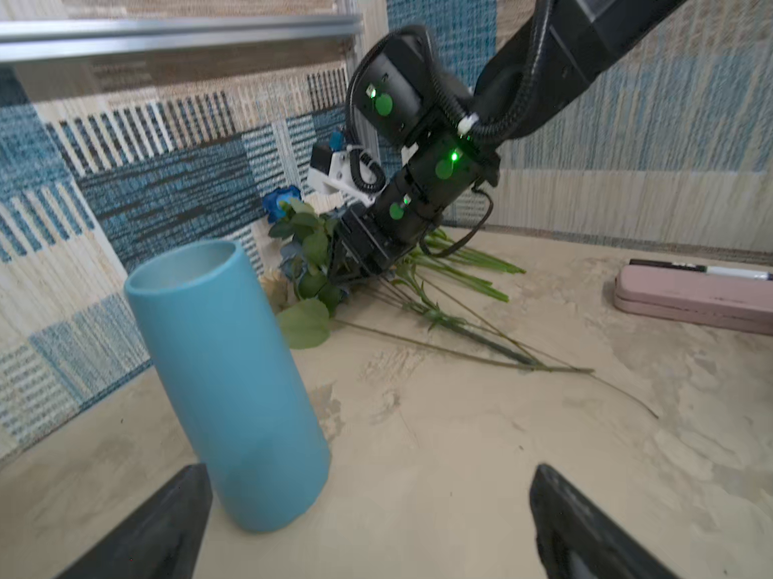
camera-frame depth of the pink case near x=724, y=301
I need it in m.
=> 0.375 meters
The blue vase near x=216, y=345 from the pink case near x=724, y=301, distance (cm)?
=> 51.9 centimeters
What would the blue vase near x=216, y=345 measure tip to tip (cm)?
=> 22.5 centimeters
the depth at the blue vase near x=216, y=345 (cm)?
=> 20.7 centimeters
